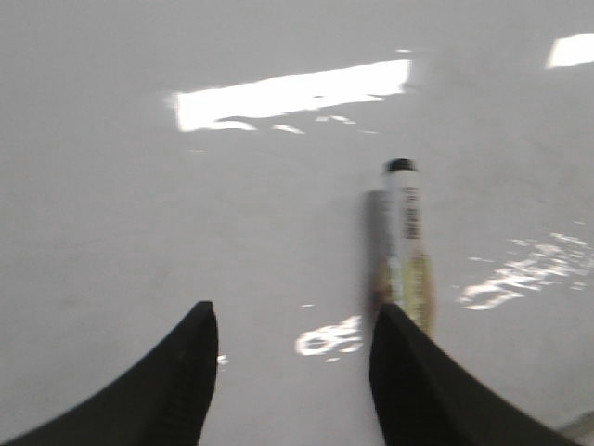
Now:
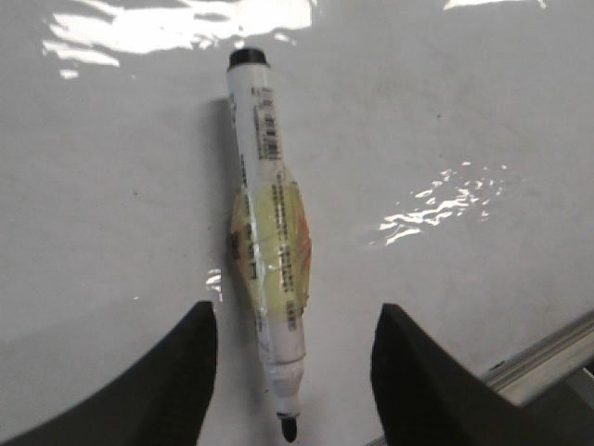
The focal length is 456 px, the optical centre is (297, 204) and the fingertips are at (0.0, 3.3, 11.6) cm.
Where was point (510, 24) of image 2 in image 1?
out of view
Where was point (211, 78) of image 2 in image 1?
[367, 176]
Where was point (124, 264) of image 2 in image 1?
[302, 309]
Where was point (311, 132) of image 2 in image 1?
[438, 214]
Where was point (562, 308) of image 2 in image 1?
out of view
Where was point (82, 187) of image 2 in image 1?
[278, 254]
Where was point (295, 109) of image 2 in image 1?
[426, 197]
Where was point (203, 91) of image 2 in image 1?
[360, 185]
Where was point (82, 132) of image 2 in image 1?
[280, 216]
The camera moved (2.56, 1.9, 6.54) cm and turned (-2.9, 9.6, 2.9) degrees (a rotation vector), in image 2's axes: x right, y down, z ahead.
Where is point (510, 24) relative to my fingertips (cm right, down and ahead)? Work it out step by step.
Same point in image 1: out of view, so can't triangulate
Depth by eye ~ 23.5 cm
Right of the camera ~ 10.8 cm
Down from the camera ~ -9.1 cm
From the fingertips = (right, down, depth) - fingertips = (10.8, -9.1, 23.5) - (0.0, 3.3, 11.6) = (10.8, -12.4, 11.9) cm
Is that point where the fingertips would close? no
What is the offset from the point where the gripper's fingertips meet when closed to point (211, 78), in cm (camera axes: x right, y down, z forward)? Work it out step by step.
Same point in image 1: (367, 176)
Lens distortion: small
Corrected for the turn = (367, 176) rotated by (2.9, -9.6, -2.9) degrees = (288, 152)
Parallax in x = 288 - 211 = 77 px
Pixels from centre = 288 - 297 = -9 px
Depth = (focal length * move right - pixels from centre * move ahead) / parallax = (456 * 2.56 - (-9) * 6.54) / 77 = (1167.36 - (-58.86)) / 77 = 1226.22 / 77 = 15.9 cm
Right of the camera = (x - centre x) * depth / focal length = (211 - 297) * 15.9 / 456 = -3.0 cm
Down from the camera = (y - centre y) * depth / focal length = (78 - 204) * 15.9 / 456 = -4.4 cm
From the fingertips = (right, down, depth) - fingertips = (-3.0, -4.4, 15.9) - (0.0, 3.3, 11.6) = (-3.0, -7.7, 4.3) cm
Is that point where the fingertips would close? no
